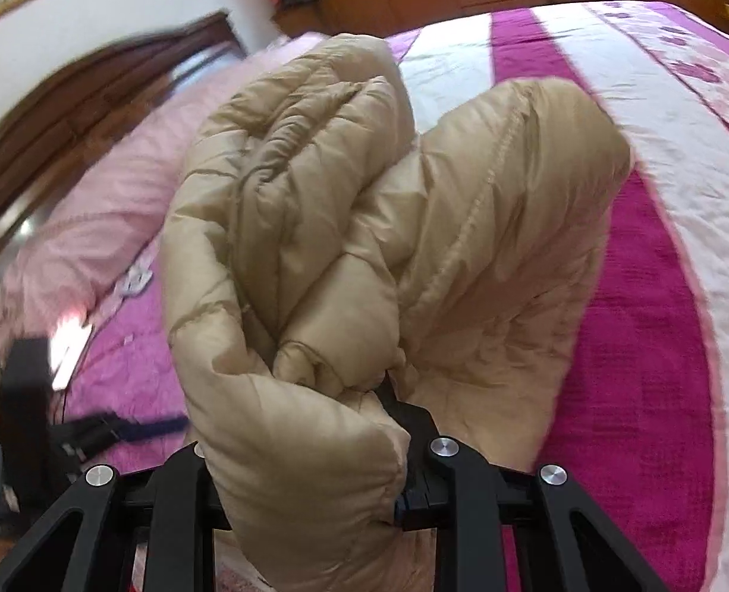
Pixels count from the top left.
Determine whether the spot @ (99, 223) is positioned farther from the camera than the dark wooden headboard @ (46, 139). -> No.
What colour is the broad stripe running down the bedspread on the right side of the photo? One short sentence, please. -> The broad stripe is a deep magenta.
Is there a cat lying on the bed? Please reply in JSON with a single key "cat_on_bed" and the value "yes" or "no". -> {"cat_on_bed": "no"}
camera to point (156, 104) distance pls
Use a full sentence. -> Seen from the camera, point (156, 104) lies at a depth of 117.8 centimetres.
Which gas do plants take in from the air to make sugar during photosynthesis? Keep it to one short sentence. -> Plants take in carbon dioxide.
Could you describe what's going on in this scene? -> A puffy, quilted garment is bunched up in front of the camera, with black gripper parts around its lower end. Behind it is a bed with a striped, patterned cover and a wooden headboard. Another dark device can be seen, blurred, at the left edge.
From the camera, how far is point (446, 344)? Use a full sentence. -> Point (446, 344) lies at roughly 14.7 centimetres from the camera.
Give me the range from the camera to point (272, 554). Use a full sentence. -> The image puts point (272, 554) at a depth of 7.0 centimetres.
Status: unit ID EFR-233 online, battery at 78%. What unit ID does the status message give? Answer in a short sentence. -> The unit ID is EFR-233.
